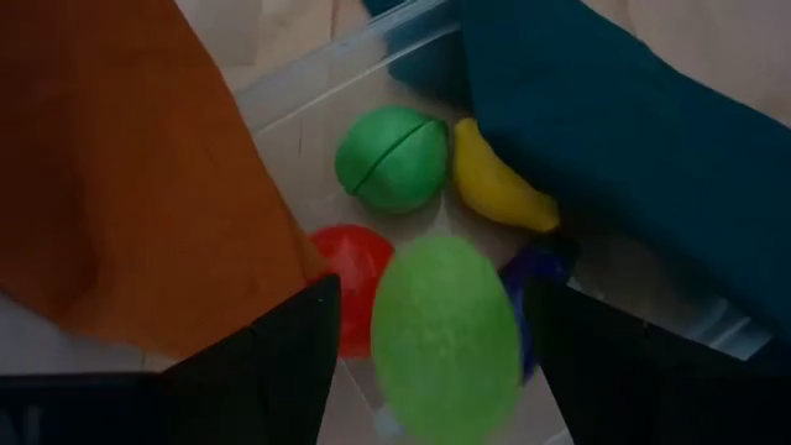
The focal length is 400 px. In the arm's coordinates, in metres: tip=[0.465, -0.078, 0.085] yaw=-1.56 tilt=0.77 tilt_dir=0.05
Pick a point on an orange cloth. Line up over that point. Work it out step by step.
Orange cloth: pixel (155, 247)
Where the gripper would land: (434, 297)
Gap right in the picture ≈ -0.086 m
Gap up in the picture ≈ 0.017 m
Picture right, in the arm's axes = (cos(yaw), sin(yaw)) = (cos(-1.56), sin(-1.56)) = (0.011, -1.000)
Picture up, in the arm's axes = (-sin(yaw), cos(yaw)) = (1.000, 0.011)
Move = gap right * picture right + gap up * picture up = -0.086 * (0.011, -1.000) + 0.017 * (1.000, 0.011) = (0.016, 0.086) m
Target = tip + move = (0.465, -0.078) + (0.016, 0.086) = (0.481, 0.008) m
Length of the move = sqrt(0.016^2 + 0.086^2) = 0.087 m
Lined up before moving (within 0.02 m)? 0.087 >= 0.02, so no
